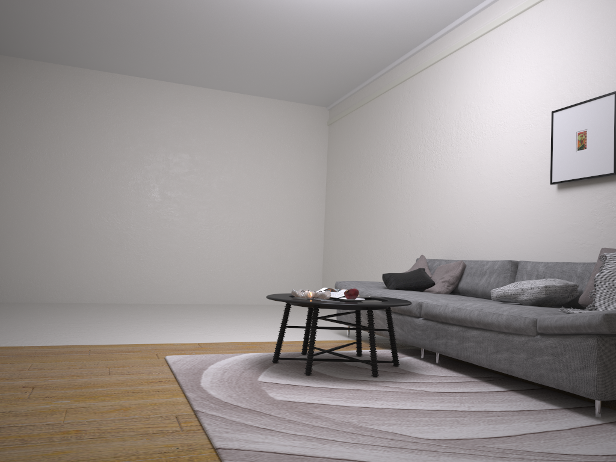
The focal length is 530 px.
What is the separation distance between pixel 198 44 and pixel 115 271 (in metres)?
3.28

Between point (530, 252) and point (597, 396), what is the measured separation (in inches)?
83.3

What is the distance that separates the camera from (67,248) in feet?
23.5

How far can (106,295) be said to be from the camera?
7337mm

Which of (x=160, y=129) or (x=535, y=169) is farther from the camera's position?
(x=160, y=129)

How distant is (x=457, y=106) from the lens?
5.43 m

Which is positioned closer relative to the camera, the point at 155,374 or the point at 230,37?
the point at 155,374

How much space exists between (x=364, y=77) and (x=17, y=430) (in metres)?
6.21

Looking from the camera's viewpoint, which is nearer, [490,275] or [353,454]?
[353,454]

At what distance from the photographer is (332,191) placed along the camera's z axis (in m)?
8.39

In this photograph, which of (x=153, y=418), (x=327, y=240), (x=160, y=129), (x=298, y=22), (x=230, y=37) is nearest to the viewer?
(x=153, y=418)

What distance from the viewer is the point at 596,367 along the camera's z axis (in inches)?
93.9

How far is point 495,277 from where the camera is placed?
13.7 ft

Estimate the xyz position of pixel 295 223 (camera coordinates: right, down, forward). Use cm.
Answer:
(-53, -13, 843)

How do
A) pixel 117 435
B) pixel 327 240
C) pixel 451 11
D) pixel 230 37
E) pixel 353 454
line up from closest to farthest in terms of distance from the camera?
pixel 353 454
pixel 117 435
pixel 451 11
pixel 230 37
pixel 327 240

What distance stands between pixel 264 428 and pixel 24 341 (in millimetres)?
2762

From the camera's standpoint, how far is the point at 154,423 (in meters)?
2.12

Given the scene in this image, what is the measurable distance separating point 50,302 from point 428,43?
5.79 metres

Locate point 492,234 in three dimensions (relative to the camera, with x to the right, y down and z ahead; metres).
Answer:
(1.48, 0.03, 4.81)

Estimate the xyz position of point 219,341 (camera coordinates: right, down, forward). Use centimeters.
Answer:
(-90, 90, 435)

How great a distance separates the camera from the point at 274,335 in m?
4.87

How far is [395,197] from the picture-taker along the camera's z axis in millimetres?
6507

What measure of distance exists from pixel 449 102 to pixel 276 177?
11.5 ft
